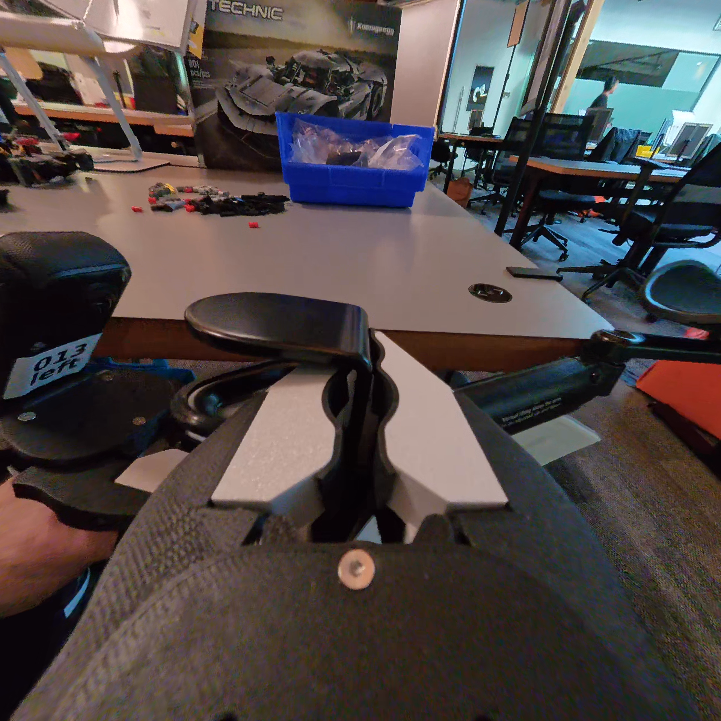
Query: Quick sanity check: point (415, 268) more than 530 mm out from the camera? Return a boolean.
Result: false
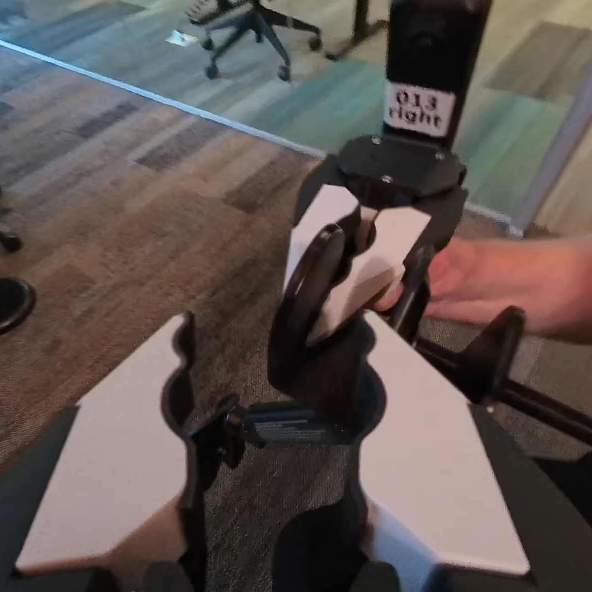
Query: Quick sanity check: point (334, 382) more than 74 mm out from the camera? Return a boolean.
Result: true
